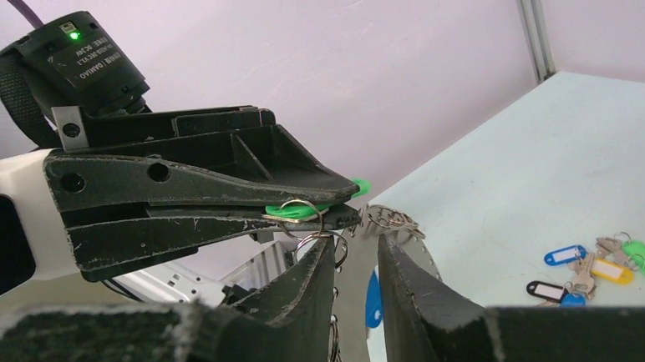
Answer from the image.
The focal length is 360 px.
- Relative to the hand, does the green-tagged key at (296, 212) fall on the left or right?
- left
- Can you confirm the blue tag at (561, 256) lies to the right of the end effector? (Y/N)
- Y
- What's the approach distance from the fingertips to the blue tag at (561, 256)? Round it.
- ~15 centimetres
